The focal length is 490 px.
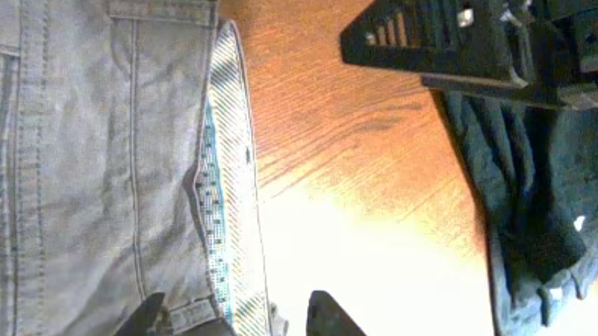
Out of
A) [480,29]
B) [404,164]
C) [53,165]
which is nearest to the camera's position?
[480,29]

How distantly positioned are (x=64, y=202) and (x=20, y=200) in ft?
0.06

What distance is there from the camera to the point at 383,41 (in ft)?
0.73

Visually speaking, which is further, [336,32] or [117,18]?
[336,32]

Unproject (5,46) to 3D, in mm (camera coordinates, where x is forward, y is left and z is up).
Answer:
(199, 128, 53)

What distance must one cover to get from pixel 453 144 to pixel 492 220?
0.09 metres

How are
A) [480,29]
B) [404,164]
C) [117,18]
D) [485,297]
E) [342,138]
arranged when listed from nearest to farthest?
1. [480,29]
2. [117,18]
3. [342,138]
4. [404,164]
5. [485,297]

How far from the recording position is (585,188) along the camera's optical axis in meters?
0.57

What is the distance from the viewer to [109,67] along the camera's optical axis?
0.752 feet

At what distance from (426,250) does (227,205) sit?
0.24 metres

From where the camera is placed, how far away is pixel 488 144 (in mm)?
488

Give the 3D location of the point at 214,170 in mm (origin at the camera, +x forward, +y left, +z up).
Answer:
(261, 46, -1)

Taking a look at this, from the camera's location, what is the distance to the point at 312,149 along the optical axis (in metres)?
0.36

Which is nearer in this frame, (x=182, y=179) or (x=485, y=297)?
(x=182, y=179)

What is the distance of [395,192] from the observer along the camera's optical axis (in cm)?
42.2

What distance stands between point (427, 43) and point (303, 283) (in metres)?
0.20

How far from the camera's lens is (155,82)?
0.799 ft

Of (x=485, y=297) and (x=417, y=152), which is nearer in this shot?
(x=417, y=152)

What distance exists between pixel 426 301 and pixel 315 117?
0.19m

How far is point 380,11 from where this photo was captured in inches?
8.54

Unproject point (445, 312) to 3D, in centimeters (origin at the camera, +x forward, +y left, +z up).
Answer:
(45.2, -12.6, -12.6)

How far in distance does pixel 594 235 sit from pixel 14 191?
62.3cm

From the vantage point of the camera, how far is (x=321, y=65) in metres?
0.38
